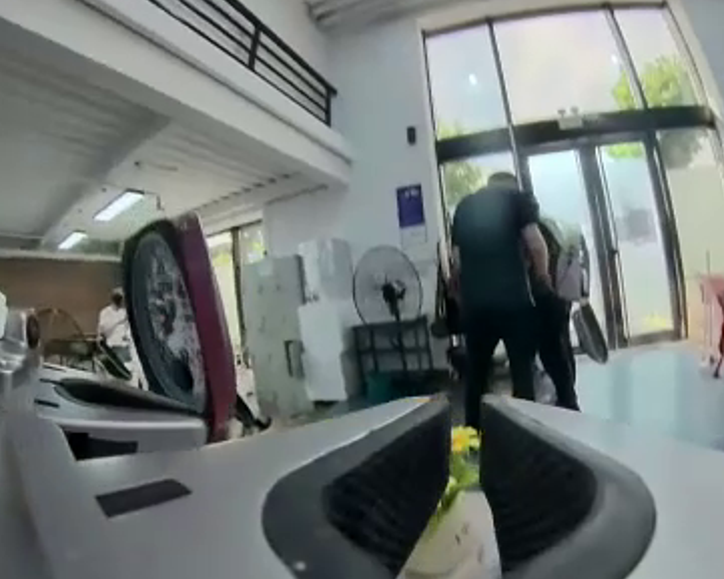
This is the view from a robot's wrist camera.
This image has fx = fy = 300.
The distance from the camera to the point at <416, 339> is 3.215 m.
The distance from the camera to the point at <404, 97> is 3.194 m.
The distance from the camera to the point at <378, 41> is 3.322 m.
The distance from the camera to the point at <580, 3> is 2.158 m.
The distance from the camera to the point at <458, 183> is 3.167 m.
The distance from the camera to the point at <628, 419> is 1.366 m.
